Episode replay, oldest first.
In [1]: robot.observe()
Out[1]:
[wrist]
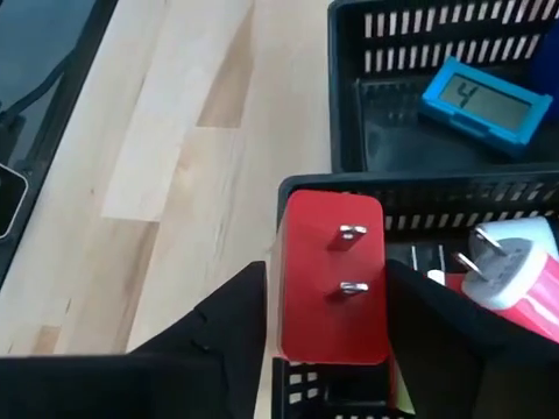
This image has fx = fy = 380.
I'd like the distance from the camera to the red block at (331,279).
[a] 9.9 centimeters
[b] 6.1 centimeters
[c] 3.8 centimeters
[a] 9.9 centimeters
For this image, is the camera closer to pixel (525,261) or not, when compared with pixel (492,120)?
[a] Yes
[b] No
[a] Yes
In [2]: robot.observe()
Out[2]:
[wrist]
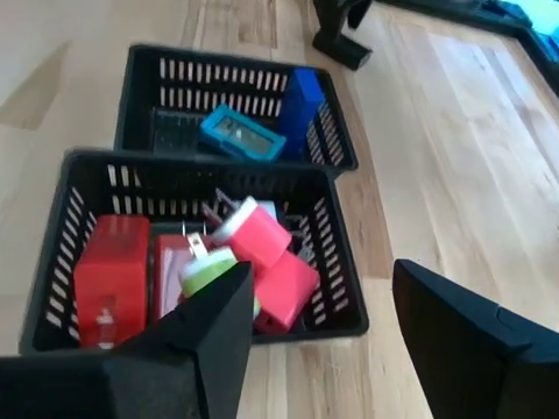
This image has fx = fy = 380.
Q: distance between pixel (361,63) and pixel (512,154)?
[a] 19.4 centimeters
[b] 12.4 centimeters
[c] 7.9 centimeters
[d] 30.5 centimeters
[a] 19.4 centimeters
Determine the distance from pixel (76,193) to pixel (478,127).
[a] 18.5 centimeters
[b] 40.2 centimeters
[b] 40.2 centimeters
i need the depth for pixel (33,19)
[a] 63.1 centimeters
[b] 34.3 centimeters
[b] 34.3 centimeters
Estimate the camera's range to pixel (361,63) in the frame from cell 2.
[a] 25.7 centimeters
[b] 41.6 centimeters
[b] 41.6 centimeters
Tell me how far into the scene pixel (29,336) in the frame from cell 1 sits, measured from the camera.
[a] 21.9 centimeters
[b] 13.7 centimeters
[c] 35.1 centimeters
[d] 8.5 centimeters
[a] 21.9 centimeters
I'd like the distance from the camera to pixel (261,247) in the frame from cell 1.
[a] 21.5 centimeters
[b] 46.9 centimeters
[a] 21.5 centimeters
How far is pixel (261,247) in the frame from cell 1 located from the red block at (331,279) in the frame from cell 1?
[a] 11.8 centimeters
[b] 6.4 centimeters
[a] 11.8 centimeters
